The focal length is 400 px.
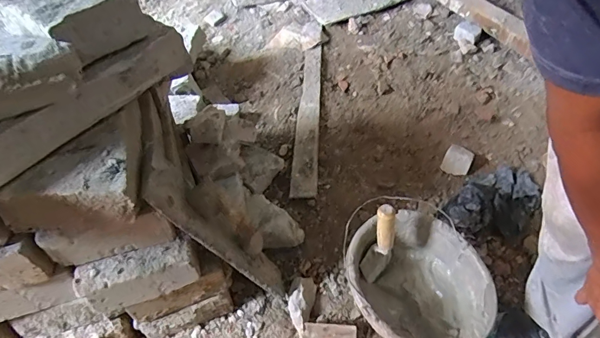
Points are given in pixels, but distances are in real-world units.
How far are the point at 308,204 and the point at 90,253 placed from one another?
0.579 m

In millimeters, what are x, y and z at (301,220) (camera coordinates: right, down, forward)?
(4, 142, 1093)

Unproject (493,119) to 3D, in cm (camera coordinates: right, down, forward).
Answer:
(64.1, -16.4, 131.5)

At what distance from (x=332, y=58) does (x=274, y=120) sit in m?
0.422

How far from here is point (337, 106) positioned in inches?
54.67

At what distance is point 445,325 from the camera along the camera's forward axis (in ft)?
2.714

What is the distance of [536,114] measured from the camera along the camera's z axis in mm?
1321

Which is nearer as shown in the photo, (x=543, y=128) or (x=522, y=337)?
(x=522, y=337)

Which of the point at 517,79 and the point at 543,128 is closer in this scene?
the point at 543,128

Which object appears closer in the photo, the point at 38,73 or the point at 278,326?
the point at 38,73

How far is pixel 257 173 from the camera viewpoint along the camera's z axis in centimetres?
111.4

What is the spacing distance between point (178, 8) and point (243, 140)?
1152mm

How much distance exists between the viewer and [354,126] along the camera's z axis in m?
1.321

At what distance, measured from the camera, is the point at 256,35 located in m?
1.743

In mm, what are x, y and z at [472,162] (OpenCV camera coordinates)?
(508, -20, 1170)

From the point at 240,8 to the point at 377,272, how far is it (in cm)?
145.7

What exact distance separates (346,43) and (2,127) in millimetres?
1370

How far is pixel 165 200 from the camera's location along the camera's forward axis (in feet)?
2.114

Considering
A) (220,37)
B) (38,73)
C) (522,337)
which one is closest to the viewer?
(38,73)

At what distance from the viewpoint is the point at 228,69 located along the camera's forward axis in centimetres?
158.9

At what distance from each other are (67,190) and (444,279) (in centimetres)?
74.1

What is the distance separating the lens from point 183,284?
2.467 feet

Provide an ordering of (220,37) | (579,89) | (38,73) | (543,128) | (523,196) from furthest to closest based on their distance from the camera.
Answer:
(220,37) > (543,128) > (523,196) > (38,73) > (579,89)
